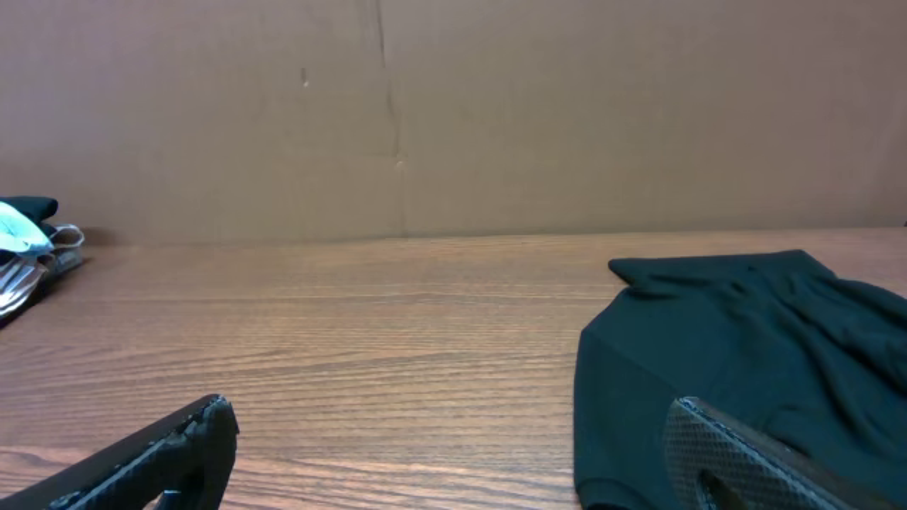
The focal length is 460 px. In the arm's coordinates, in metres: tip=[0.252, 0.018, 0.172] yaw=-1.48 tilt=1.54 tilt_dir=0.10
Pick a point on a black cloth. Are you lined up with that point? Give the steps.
Black cloth: pixel (744, 332)
Going straight down, the gripper lands: below the picture
Offset right in the picture ≈ 0.239 m
Offset up in the picture ≈ 0.255 m
Picture right, in the arm's axes = (cos(yaw), sin(yaw)) = (cos(-1.48), sin(-1.48)) = (0.091, -0.996)
Picture up, in the arm's axes = (-sin(yaw), cos(yaw)) = (0.996, 0.091)
Move = offset right · picture right + offset up · picture up = 0.239 · (0.091, -0.996) + 0.255 · (0.996, 0.091) = (0.276, -0.215) m
Target = tip + move = (0.252, 0.018) + (0.276, -0.215) = (0.528, -0.197) m
Distance to move = √(0.276² + (-0.215)²) = 0.350 m
Lined up (within 0.02 m)? 0.350 ≥ 0.02, so no
